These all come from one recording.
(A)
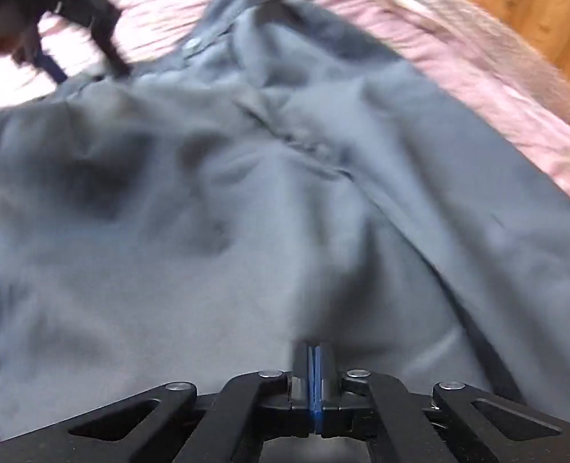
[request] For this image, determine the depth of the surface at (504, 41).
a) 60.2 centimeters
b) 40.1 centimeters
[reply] b
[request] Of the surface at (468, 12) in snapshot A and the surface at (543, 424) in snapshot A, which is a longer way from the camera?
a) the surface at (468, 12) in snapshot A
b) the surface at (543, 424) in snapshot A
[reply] a
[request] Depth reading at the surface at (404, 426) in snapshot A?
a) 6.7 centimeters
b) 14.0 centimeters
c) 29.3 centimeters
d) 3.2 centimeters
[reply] a
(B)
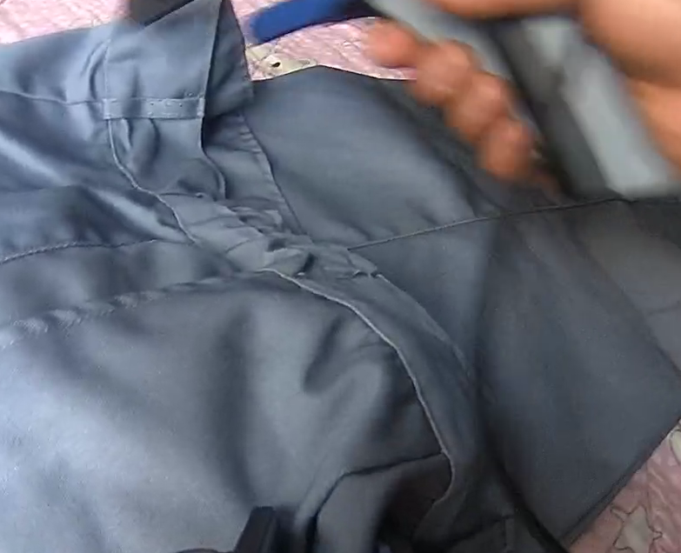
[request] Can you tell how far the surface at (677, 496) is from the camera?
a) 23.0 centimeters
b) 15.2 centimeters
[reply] a
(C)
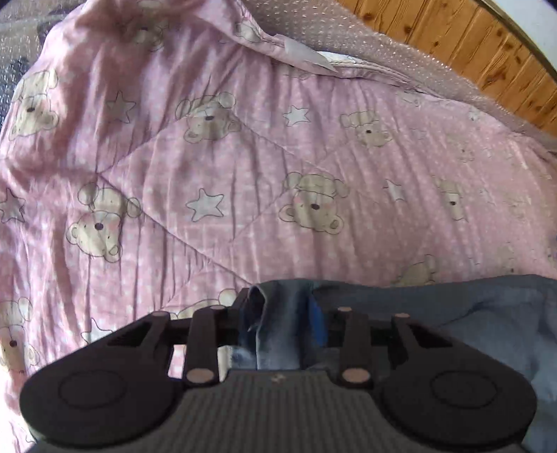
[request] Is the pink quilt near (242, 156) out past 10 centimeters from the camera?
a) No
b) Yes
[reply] b
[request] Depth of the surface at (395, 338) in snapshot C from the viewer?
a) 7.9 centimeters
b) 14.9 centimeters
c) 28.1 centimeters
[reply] a
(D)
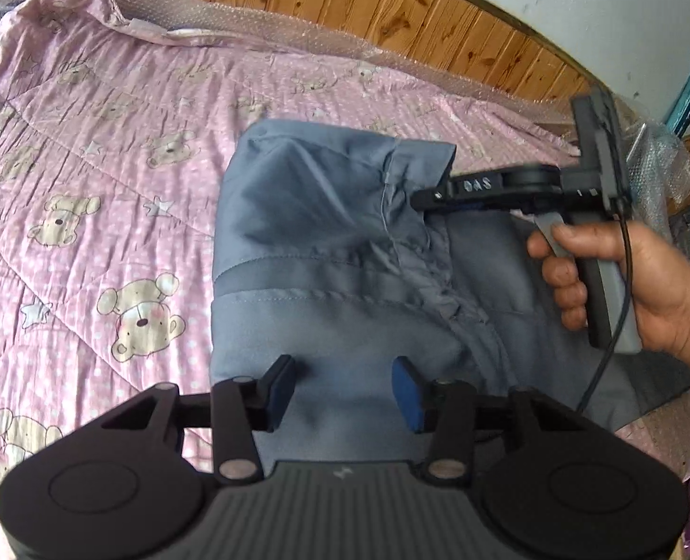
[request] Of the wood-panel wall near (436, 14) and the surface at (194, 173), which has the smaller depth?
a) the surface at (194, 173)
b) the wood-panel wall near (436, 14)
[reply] a
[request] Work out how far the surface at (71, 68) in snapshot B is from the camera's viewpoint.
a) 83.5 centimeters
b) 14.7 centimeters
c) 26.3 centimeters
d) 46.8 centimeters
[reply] c
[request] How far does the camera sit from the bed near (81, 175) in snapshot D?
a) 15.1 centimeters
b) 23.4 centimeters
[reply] b
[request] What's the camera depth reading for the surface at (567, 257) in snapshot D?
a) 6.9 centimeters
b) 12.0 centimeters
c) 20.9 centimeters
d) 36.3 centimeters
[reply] c
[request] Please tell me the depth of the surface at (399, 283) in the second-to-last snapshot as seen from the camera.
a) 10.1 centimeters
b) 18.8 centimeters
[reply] b
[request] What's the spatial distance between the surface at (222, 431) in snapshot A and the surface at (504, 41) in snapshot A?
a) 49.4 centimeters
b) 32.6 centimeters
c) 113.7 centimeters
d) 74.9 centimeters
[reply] a
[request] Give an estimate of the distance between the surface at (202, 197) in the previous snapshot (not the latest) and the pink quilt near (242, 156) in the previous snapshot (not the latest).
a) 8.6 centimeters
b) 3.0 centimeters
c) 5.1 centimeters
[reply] c
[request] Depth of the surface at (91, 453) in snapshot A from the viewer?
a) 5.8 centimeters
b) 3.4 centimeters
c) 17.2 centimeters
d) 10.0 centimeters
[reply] a
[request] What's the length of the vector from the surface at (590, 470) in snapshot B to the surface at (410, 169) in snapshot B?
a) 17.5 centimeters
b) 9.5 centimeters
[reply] a
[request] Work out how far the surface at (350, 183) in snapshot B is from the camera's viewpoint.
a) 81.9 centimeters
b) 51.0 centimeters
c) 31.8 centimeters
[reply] c
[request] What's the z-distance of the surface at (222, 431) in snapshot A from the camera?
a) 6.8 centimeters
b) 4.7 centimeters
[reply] a
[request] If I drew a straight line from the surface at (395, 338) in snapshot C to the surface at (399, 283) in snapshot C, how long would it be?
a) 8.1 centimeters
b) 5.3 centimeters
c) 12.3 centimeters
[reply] c
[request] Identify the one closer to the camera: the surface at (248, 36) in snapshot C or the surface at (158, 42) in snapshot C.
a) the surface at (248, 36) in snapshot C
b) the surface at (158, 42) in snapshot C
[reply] b
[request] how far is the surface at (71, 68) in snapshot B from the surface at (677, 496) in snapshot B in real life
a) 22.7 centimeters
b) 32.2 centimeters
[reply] b
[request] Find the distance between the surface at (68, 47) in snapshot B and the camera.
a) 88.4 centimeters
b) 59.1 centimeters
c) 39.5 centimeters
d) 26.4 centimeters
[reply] d
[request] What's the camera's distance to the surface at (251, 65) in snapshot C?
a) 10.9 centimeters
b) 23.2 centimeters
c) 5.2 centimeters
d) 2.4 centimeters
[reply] b
